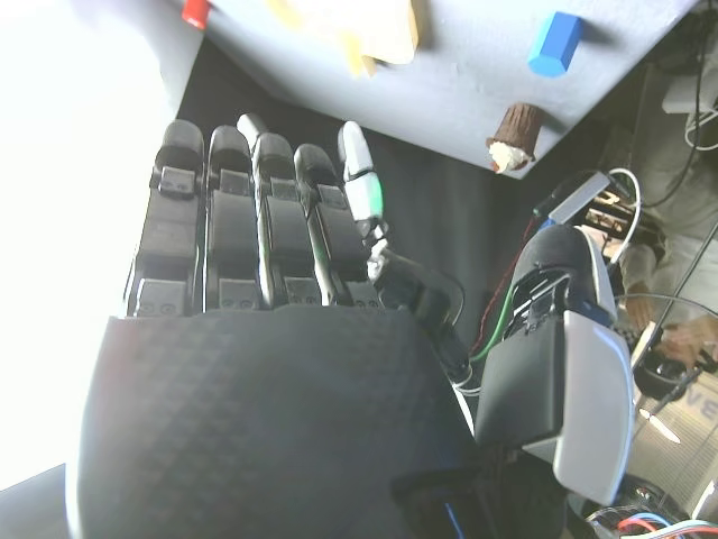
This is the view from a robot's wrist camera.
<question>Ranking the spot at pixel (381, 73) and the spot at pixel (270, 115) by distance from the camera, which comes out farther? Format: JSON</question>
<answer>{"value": "spot at pixel (270, 115)"}</answer>
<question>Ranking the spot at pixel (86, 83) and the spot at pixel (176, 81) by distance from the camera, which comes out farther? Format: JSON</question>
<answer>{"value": "spot at pixel (176, 81)"}</answer>
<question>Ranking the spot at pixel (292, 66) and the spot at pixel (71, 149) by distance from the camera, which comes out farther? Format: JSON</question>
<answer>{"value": "spot at pixel (292, 66)"}</answer>
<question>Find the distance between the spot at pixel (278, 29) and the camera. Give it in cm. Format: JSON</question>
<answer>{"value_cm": 46.1}</answer>
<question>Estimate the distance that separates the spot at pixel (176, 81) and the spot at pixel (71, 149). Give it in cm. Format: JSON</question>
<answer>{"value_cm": 18.1}</answer>
